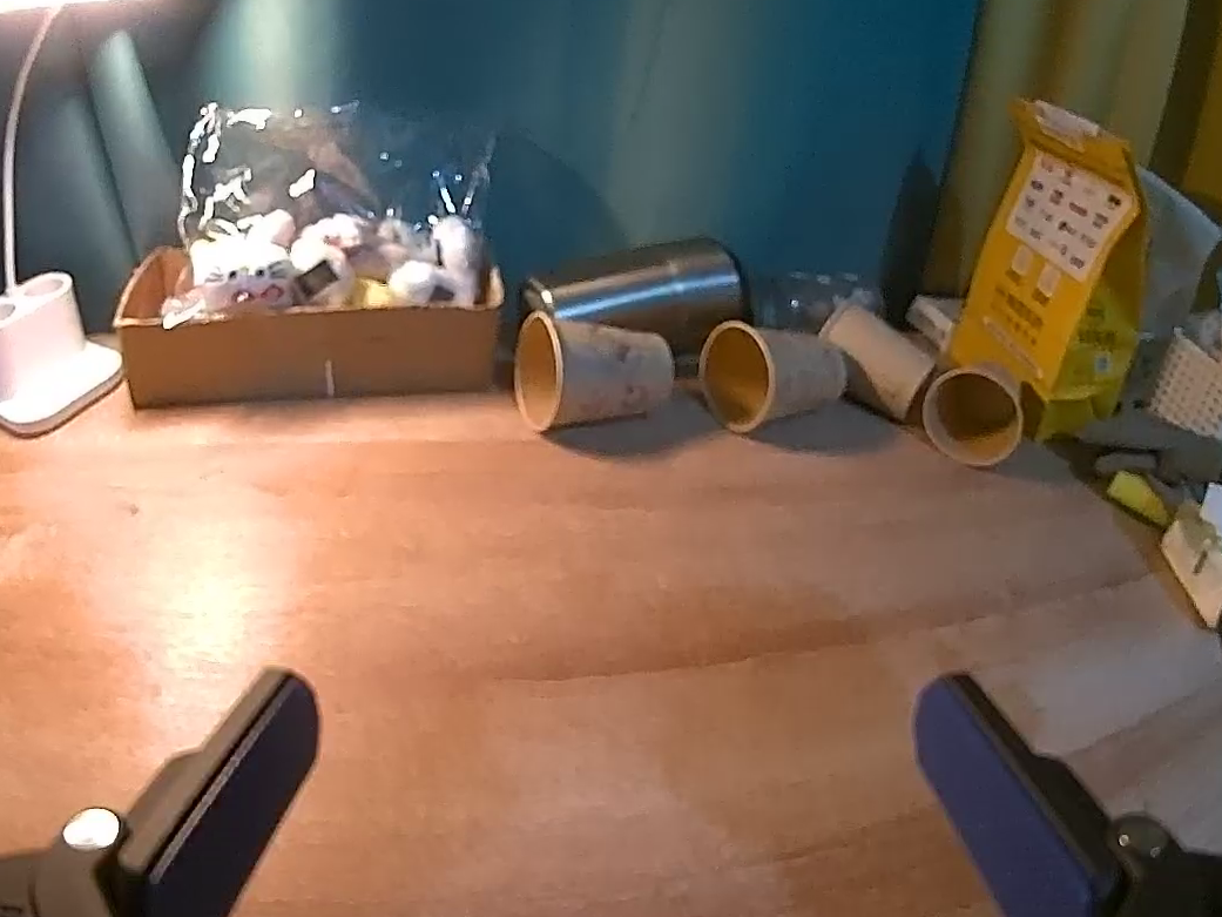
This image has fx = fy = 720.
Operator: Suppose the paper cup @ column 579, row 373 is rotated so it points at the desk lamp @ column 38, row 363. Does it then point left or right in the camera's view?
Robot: Left.
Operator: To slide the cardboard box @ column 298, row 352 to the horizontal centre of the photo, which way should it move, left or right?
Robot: Right.
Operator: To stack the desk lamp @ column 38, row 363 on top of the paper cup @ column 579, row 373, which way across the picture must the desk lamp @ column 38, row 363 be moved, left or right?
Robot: Right.
